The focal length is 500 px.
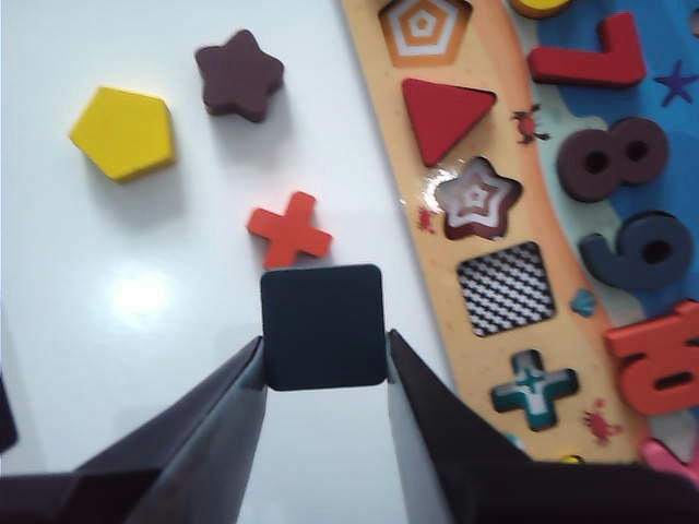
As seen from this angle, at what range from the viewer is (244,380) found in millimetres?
95

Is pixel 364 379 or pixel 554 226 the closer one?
pixel 364 379

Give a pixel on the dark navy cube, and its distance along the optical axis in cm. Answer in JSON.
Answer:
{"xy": [323, 326], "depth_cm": 11.4}

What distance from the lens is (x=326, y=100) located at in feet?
0.700

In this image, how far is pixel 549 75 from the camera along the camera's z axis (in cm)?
19.0

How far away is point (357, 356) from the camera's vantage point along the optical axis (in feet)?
0.371

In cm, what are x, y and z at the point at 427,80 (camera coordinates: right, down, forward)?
(2.9, -7.3, 20.2)

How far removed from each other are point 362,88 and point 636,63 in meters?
0.107

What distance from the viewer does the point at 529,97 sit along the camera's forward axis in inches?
7.78

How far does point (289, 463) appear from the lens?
208 mm

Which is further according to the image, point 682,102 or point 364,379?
point 682,102

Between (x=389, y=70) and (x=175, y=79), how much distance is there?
3.44 inches

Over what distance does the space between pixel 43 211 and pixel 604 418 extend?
0.242 m

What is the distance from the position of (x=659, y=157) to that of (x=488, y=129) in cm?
6.4

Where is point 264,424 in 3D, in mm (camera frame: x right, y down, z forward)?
(-38, 68, 206)

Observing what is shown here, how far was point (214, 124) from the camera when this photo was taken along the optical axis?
8.11 inches

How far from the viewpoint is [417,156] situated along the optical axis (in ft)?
0.685
